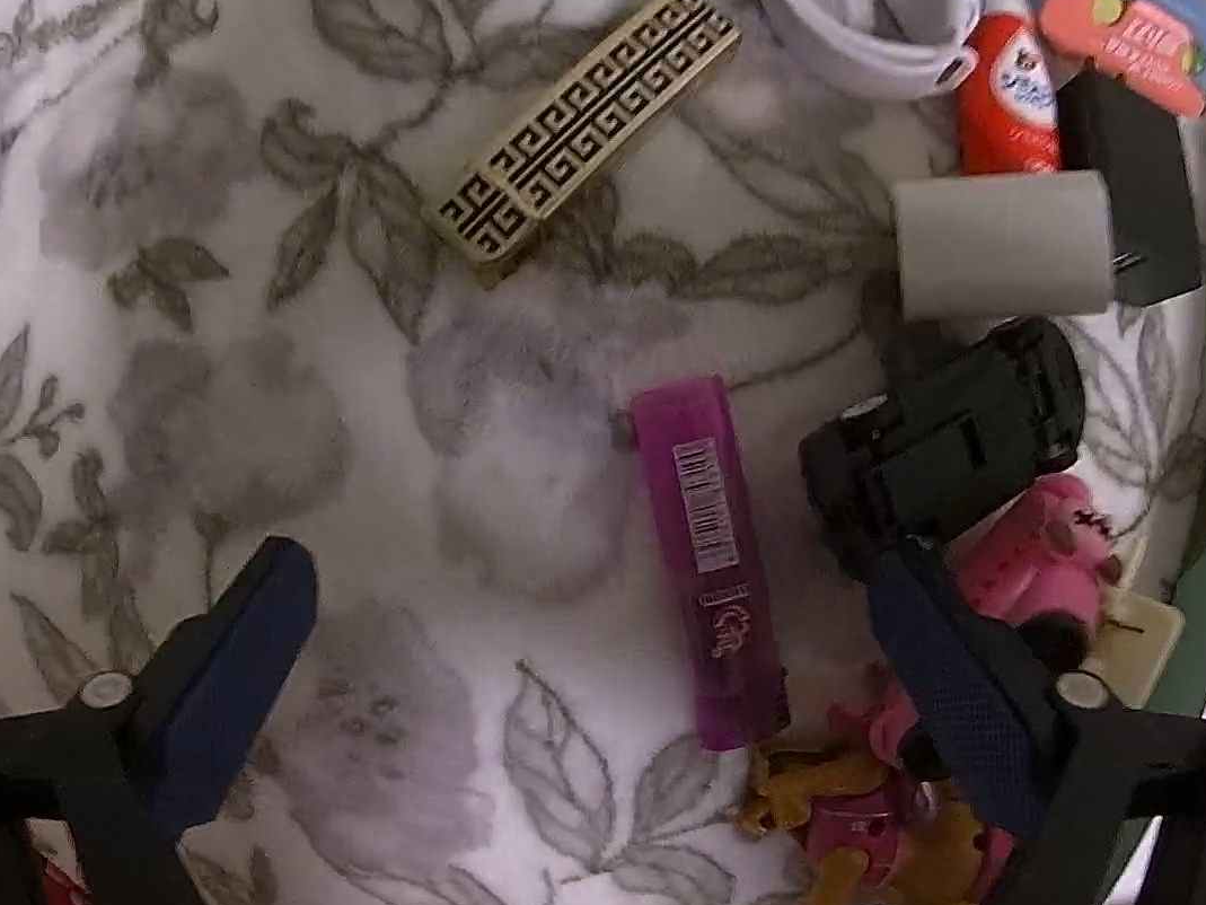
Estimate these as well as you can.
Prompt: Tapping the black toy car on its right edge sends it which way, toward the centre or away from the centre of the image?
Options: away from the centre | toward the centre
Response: toward the centre

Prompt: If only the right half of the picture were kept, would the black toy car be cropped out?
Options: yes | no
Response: no

